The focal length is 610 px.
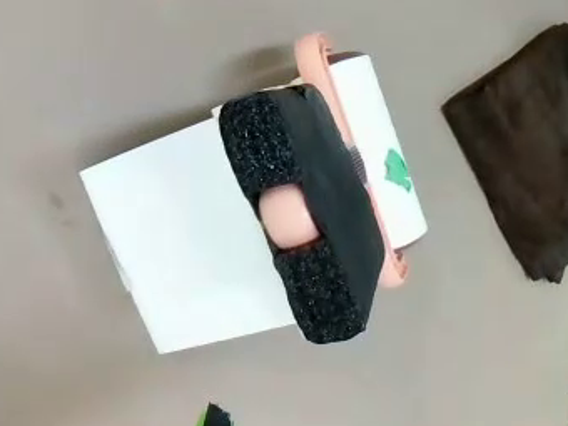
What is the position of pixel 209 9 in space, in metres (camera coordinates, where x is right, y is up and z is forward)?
(-0.044, 0.117, 0.333)

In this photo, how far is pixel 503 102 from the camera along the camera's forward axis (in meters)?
0.400

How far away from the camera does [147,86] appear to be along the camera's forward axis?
1.046ft

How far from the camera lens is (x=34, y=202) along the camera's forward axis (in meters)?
0.285

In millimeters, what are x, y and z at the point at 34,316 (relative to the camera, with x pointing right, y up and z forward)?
(-123, -50, 278)

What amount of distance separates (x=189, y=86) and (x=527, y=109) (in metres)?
0.242

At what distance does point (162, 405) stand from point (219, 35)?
20.6 cm

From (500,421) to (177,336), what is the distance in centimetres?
26.8

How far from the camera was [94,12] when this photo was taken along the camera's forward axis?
12.10 inches

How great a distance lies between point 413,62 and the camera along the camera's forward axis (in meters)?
0.382

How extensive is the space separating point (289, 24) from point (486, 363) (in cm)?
26.9

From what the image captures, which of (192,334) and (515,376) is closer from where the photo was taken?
(192,334)

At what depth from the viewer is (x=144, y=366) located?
1.003ft

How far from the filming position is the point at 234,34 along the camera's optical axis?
0.338 metres

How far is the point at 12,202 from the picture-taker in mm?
280

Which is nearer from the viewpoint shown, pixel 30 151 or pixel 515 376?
pixel 30 151

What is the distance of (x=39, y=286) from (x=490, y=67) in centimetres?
32.9

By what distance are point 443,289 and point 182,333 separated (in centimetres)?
18.9

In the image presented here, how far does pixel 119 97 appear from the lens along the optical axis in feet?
1.025

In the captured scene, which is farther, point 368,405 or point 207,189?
point 368,405

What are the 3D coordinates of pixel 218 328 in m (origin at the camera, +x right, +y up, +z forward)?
(-0.031, -0.053, 0.276)
